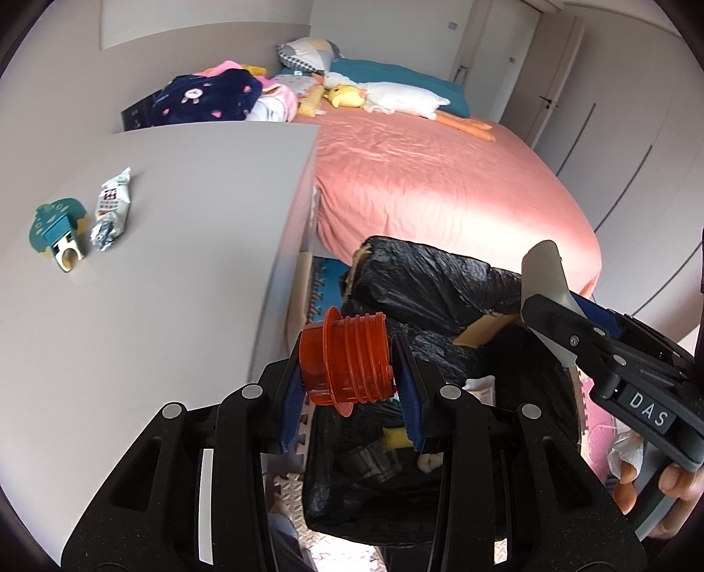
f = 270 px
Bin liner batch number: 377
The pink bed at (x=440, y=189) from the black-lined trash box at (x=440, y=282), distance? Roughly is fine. 616 millimetres
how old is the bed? can't tell from the photo
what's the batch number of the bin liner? The bin liner's batch number is 377.
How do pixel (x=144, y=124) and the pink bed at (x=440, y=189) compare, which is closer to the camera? pixel (x=144, y=124)
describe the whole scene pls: A black gripper holds a red-orange threaded plastic part above a bin with a black liner. A pale grey surface on the left has a small wrapper and a teal item on it. Behind is a bed with pink bedding, pillows and soft toys, with pale doors and walls around it.
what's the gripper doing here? It looks to be dropping a threaded plastic piece into a bin lined with a black bag.
